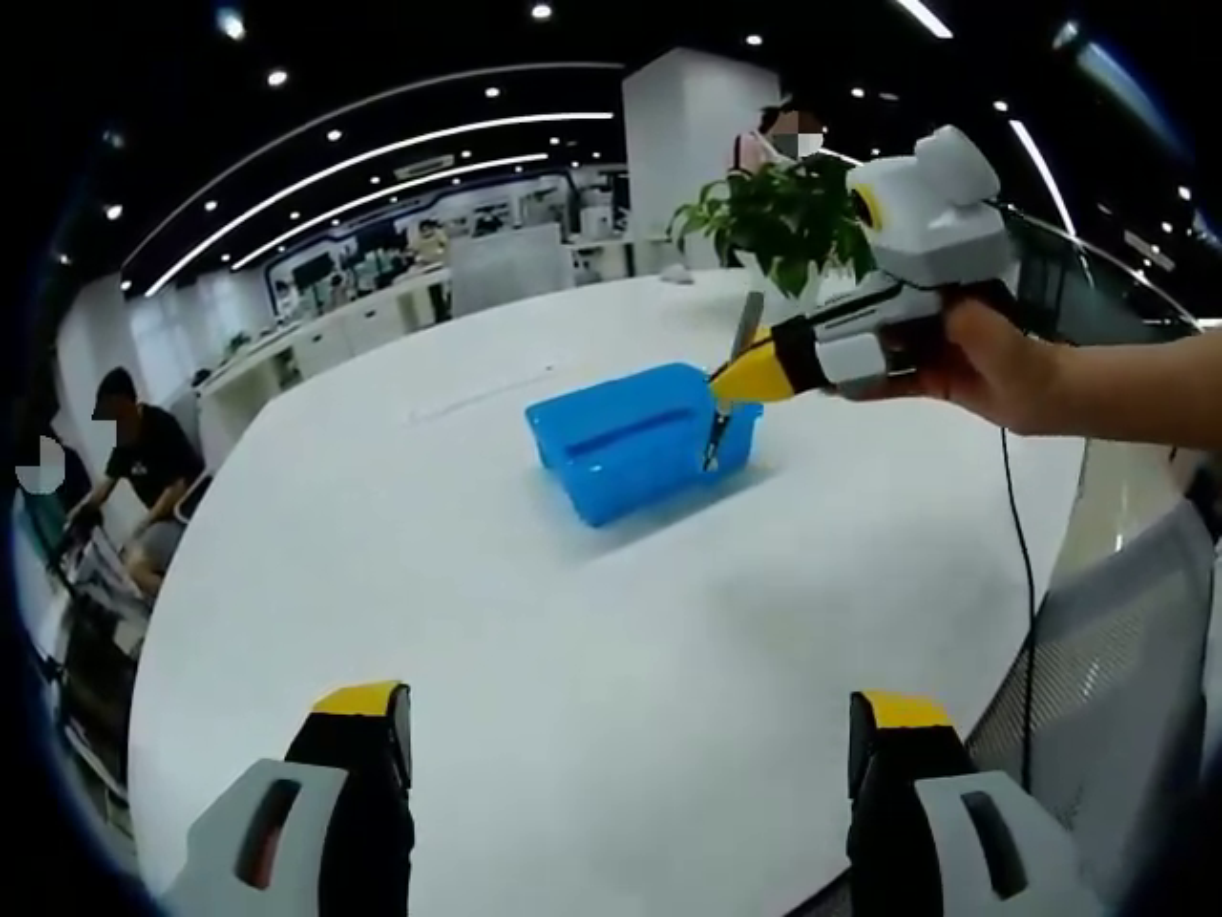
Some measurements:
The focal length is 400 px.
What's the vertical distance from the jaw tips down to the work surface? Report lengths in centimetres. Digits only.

8.8

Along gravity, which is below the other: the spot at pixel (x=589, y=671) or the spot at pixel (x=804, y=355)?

spot at pixel (x=589, y=671)

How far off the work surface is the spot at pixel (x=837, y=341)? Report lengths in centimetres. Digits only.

15.3

